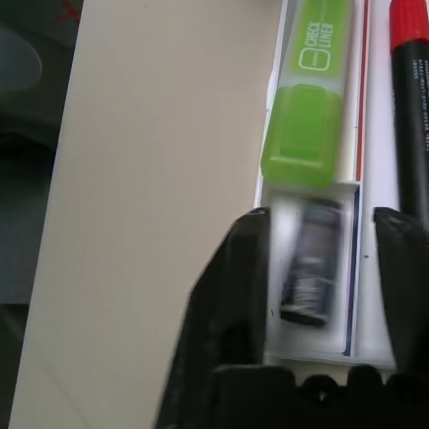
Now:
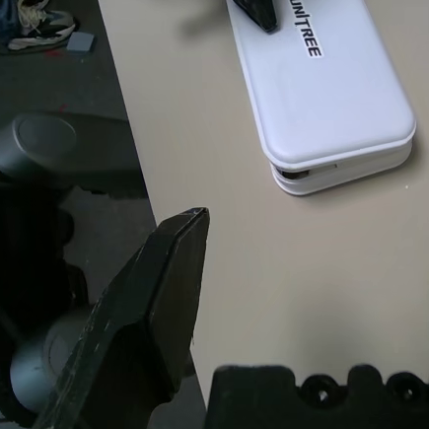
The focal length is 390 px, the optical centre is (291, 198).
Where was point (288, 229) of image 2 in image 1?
hidden
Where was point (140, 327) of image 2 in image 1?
on the gripper
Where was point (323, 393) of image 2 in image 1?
on the gripper
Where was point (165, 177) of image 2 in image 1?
[78, 233]
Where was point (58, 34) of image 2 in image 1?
out of view
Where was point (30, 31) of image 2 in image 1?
out of view
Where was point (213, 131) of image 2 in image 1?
[180, 186]
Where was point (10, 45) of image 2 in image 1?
out of view
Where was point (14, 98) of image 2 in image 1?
out of view
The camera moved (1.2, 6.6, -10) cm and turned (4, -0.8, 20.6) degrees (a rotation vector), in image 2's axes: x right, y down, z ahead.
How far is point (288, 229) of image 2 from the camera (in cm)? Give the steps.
Same point in image 1: hidden, so can't triangulate
Estimated depth ~ 22.8 cm
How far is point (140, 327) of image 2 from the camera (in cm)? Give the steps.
Same point in image 1: it moves with the camera, so can't triangulate
Estimated depth ~ 7.5 cm
